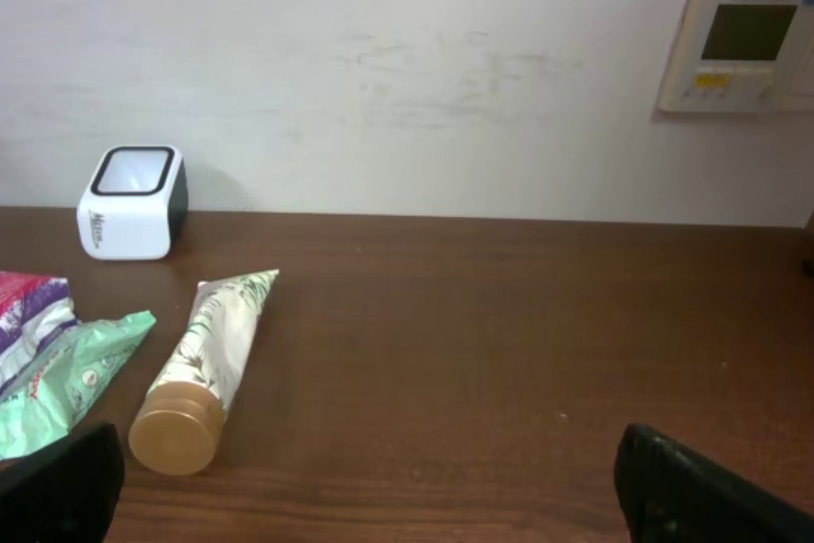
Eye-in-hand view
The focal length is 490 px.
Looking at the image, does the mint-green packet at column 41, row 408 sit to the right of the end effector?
nope
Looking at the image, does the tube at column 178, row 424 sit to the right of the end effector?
nope
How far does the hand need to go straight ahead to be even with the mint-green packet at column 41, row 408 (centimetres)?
about 14.8 cm
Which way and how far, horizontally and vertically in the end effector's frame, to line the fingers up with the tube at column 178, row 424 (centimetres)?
10.3 cm left, 11.8 cm down
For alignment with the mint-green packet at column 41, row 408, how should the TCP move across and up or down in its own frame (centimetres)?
18.6 cm left, 11.7 cm down
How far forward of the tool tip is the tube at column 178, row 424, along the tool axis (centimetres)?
about 13.6 cm
